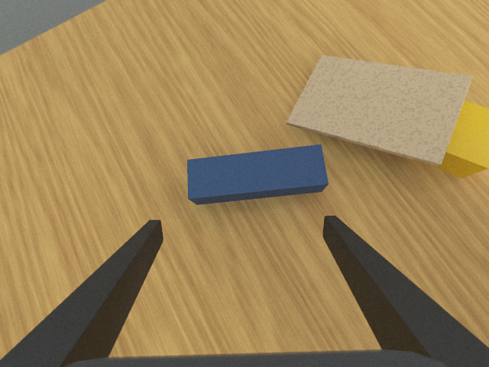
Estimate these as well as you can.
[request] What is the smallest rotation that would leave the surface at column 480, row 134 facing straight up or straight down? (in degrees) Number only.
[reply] 0
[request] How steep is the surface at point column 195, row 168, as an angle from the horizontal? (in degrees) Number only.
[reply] 0
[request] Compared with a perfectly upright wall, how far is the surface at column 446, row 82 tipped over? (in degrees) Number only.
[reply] 76
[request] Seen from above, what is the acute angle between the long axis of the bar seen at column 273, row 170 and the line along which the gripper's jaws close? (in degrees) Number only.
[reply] 4
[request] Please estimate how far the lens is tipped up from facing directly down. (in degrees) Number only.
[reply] 16
